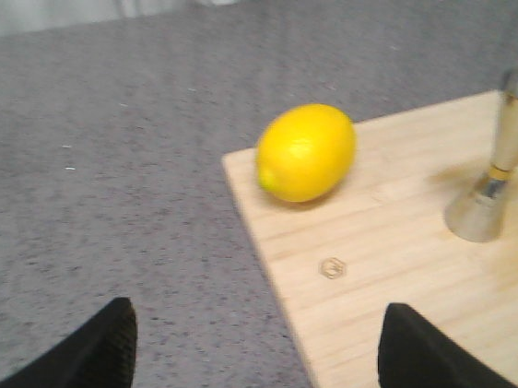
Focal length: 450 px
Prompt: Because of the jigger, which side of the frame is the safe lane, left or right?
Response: left

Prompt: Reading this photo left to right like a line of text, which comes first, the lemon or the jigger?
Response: the lemon

